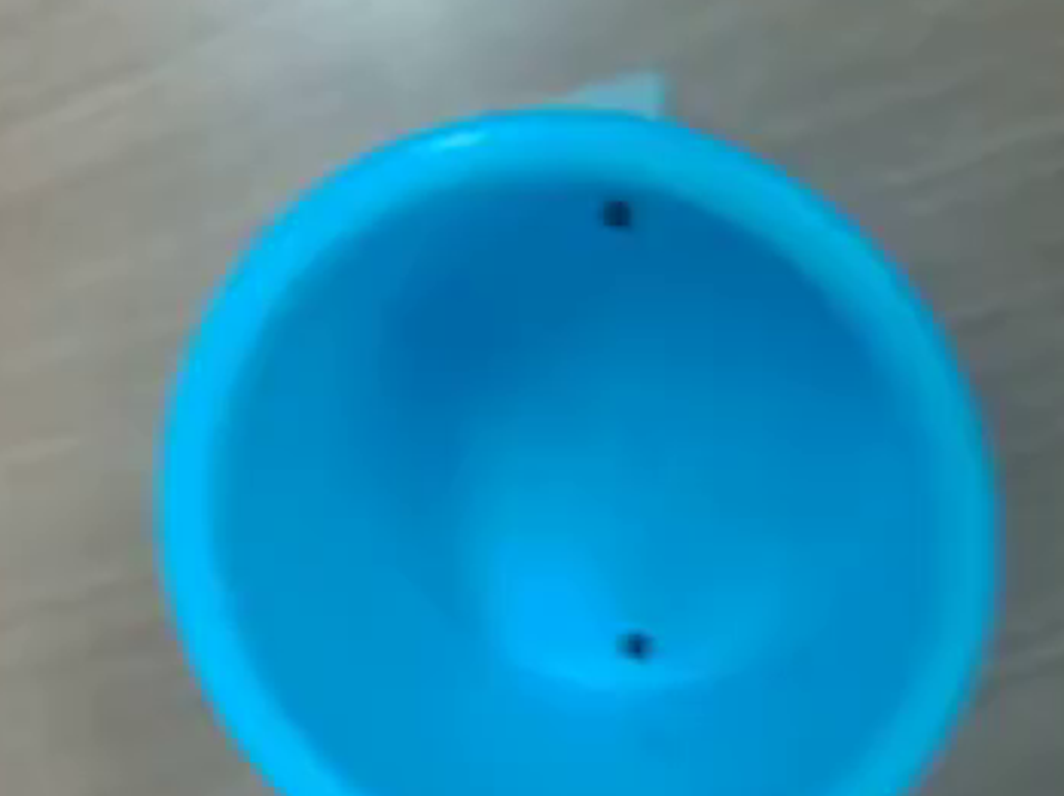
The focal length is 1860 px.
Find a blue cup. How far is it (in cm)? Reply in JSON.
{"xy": [577, 526], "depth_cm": 29.1}
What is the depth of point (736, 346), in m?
0.279
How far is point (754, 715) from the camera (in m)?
0.267
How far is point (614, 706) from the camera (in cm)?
29.0
